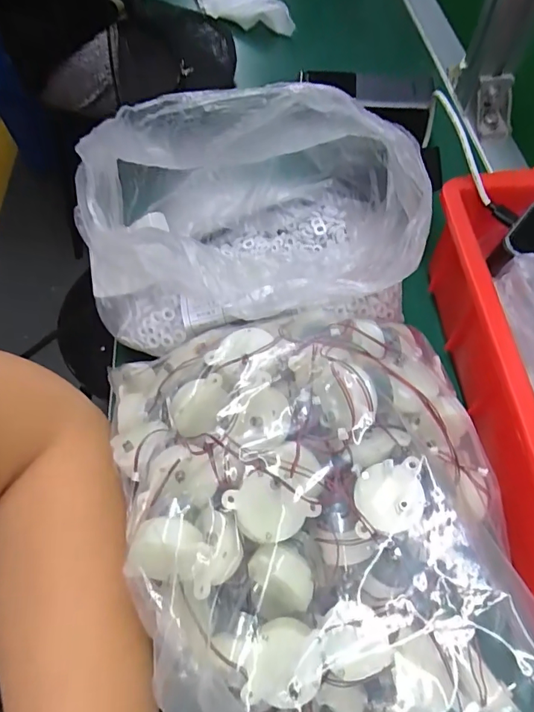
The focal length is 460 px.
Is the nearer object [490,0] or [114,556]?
[114,556]

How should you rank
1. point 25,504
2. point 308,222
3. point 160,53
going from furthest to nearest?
1. point 160,53
2. point 308,222
3. point 25,504

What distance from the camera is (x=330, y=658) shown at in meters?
0.191

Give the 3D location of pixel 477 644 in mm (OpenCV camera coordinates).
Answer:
(102, 140, 223)

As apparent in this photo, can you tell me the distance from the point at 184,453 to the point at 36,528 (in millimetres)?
89

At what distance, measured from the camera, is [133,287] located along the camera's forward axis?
0.324 meters

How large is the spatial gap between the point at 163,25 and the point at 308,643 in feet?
1.996

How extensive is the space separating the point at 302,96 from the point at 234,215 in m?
0.144

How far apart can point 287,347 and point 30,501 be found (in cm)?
15.3

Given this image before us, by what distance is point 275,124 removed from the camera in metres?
0.231

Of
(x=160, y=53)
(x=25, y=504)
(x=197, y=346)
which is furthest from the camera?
(x=160, y=53)

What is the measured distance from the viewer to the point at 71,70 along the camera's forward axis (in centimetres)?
86.4

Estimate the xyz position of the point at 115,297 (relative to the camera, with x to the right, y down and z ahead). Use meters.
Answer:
(-0.109, -0.042, 0.331)

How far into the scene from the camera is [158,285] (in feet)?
1.062

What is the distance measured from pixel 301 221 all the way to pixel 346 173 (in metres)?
0.048

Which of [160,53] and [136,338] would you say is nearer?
[136,338]

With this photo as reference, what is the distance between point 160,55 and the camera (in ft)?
2.021

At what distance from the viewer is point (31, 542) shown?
0.752ft

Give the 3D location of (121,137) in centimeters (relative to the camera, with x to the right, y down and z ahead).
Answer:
(-7.0, -10.5, 22.1)

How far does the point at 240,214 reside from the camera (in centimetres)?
34.7

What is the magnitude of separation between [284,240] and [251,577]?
0.793 ft

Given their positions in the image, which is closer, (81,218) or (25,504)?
(25,504)

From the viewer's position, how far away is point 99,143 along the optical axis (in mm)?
229
